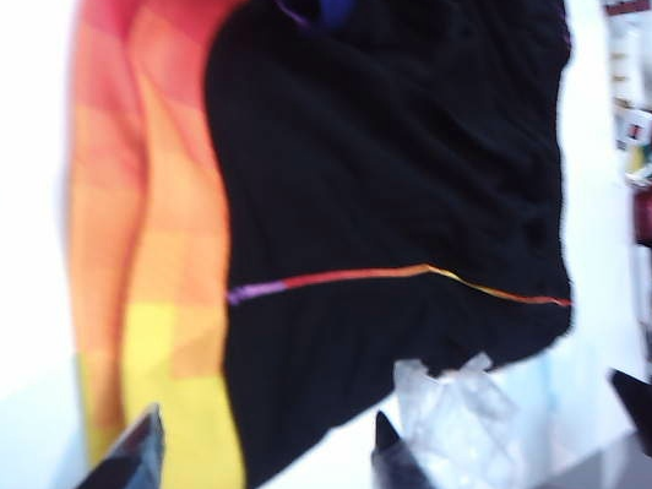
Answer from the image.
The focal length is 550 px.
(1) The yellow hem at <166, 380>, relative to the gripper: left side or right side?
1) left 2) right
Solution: 1
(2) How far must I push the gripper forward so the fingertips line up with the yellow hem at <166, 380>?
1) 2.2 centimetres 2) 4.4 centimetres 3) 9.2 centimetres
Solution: 2
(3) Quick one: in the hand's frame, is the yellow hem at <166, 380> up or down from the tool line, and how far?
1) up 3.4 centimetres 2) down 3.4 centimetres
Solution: 2
